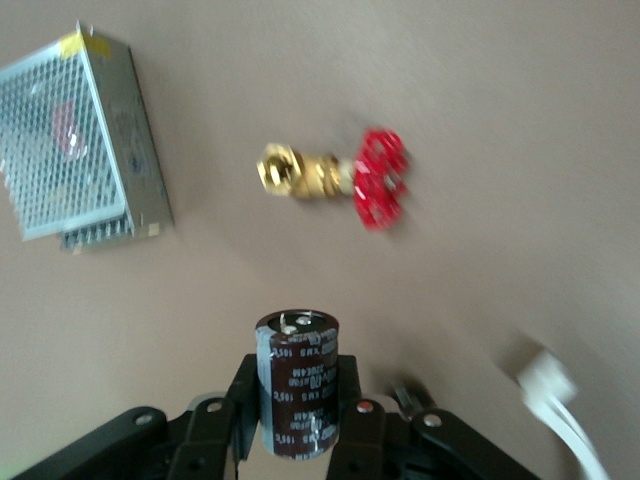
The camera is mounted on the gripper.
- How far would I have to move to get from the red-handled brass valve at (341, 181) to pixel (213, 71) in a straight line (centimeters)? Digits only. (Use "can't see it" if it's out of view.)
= 11.9
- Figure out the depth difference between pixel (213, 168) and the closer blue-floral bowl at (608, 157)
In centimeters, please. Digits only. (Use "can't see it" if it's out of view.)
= can't see it
